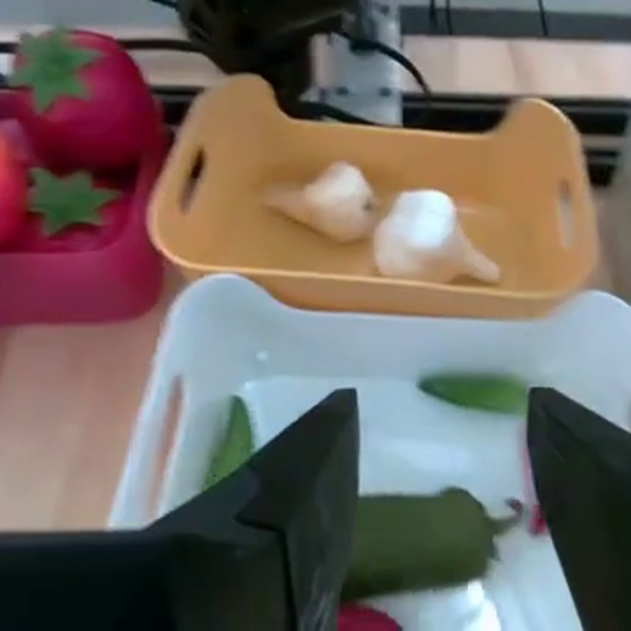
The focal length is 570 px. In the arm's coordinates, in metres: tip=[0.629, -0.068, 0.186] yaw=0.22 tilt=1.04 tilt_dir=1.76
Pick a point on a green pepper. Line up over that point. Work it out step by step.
Green pepper: at (419, 537)
Where the gripper would land: (396, 613)
Error right in the image ~ 0.007 m
Error up in the image ~ 0.022 m
Image right, in the arm's axes = (cos(yaw), sin(yaw)) = (cos(0.22), sin(0.22)) = (0.976, 0.218)
Image up, in the arm's axes = (-sin(yaw), cos(yaw)) = (-0.218, 0.976)
Move = error right * image right + error up * image up = 0.007 * (0.976, 0.218) + 0.022 * (-0.218, 0.976) = (0.002, 0.023) m
Target = tip + move = (0.629, -0.068) + (0.002, 0.023) = (0.631, -0.045) m
Length of the move = sqrt(0.002**2 + 0.023**2) = 0.023 m
Lined up already (within 0.02 m)? 0.023 >= 0.02, so no
